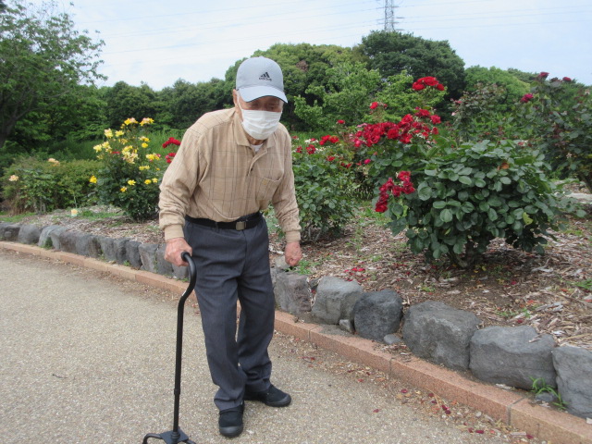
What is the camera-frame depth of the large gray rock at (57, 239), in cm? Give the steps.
Edge pixels: (59, 226), (54, 249)
Physical span parallel to the image plane ≈ 33.9 cm
Span in the image = √((59 - 54)² + (249 - 226)²) = 24 px
Focal length ≈ 480 px
Depth = focal length · physical span / span in the image = 480 · 33.9 / 24 = 678.0 cm
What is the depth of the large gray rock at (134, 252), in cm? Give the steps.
Edge pixels: (133, 240), (135, 268)
Physical span parallel to the image plane ≈ 33.7 cm
Span in the image = √((135 - 133)² + (268 - 240)²) = 28 px
Depth = focal length · physical span / span in the image = 480 · 33.7 / 28 = 577.7 cm
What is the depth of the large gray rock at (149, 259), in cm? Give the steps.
Edge pixels: (148, 243), (146, 271)
Physical span parallel to the image plane ≈ 31.3 cm
Span in the image = √((148 - 146)² + (271 - 243)²) = 28 px
Depth = focal length · physical span / span in the image = 480 · 31.3 / 28 = 536.6 cm
